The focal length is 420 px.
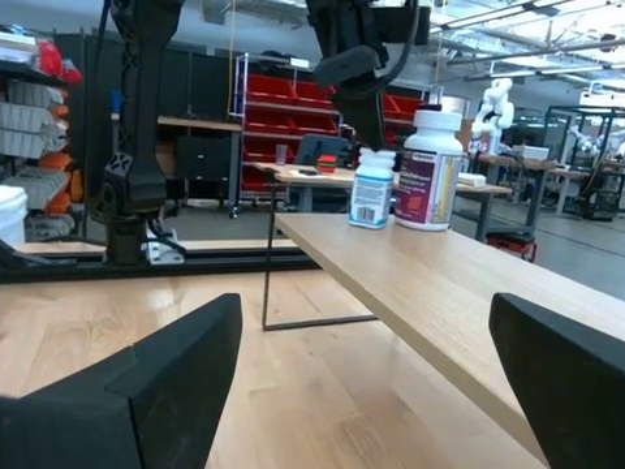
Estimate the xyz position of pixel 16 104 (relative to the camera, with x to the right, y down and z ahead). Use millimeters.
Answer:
(-1536, -672, 2209)

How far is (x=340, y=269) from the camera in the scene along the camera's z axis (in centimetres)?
32.2

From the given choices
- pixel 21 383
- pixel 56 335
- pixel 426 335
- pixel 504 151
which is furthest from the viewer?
pixel 504 151

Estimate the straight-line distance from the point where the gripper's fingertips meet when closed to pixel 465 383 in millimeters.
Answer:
115

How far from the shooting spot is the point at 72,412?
0.047 meters

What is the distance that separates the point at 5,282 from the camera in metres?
0.564

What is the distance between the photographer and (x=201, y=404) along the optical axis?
81 mm

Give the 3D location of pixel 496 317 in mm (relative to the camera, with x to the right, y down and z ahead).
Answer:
(45, 20, 102)

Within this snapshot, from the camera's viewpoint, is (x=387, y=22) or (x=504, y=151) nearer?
(x=387, y=22)

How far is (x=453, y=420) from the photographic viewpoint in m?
0.381

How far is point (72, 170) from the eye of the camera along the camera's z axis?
3.282 metres

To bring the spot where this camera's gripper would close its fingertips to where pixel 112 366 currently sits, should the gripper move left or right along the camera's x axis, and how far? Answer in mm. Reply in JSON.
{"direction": "left", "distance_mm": 45}

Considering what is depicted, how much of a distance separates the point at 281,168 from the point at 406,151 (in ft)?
7.634

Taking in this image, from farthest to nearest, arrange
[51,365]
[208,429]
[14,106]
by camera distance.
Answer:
[14,106] > [51,365] > [208,429]

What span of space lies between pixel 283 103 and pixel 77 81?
1691 millimetres

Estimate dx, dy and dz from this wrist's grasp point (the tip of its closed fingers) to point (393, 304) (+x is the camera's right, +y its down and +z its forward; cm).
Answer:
(3.8, 2.5, 15.7)

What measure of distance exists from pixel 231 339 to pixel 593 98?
6.020 m

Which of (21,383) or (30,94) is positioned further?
(30,94)

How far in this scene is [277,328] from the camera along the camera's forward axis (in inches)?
20.34

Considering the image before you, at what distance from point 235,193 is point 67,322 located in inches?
130.44

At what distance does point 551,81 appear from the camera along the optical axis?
15.797 feet

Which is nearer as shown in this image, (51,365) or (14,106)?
(51,365)

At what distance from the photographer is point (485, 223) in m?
3.263

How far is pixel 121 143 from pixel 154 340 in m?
0.584

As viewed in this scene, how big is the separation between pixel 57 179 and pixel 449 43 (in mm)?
4227

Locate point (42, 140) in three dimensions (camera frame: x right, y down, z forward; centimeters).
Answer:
(-146.7, -51.3, 231.2)

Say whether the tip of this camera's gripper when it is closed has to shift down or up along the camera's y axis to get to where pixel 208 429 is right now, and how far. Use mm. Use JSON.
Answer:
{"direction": "down", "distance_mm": 21}
